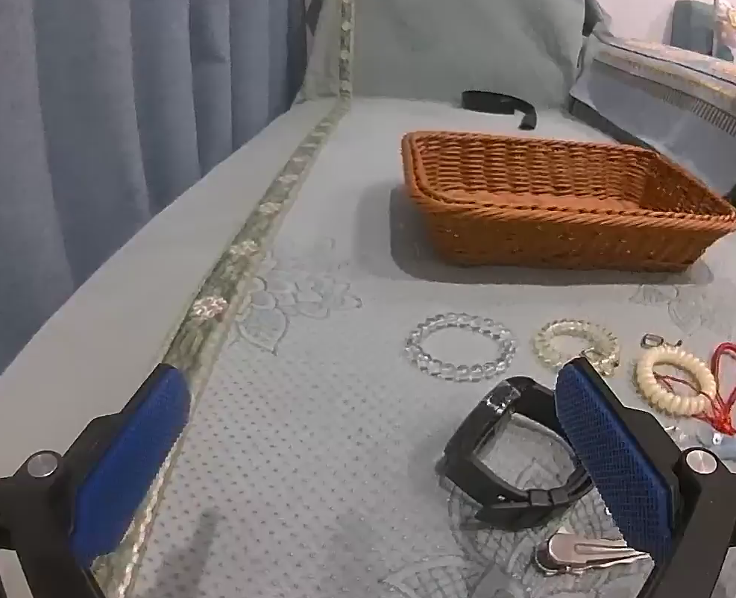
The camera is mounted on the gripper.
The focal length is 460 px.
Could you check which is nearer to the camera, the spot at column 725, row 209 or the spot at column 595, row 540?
The spot at column 595, row 540 is closest.
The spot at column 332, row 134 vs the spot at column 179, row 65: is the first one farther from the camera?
yes
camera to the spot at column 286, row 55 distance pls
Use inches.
44.4 inches.
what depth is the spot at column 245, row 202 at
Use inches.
About 18.1 inches.
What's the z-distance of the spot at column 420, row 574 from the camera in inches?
It's 6.1 inches away.
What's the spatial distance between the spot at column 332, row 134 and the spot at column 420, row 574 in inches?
About 26.8 inches, straight-line.
